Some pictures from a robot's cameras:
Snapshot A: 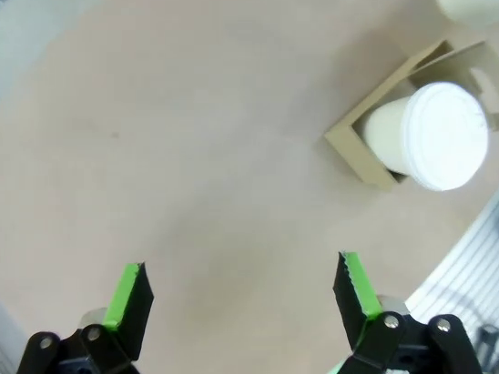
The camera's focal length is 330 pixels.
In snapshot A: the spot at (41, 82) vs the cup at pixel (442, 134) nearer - The cup at pixel (442, 134)
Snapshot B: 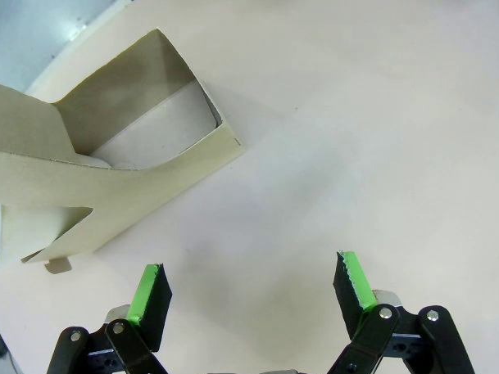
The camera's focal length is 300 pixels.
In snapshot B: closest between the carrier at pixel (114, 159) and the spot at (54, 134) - The spot at (54, 134)
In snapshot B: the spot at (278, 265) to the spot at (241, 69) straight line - 174 millimetres
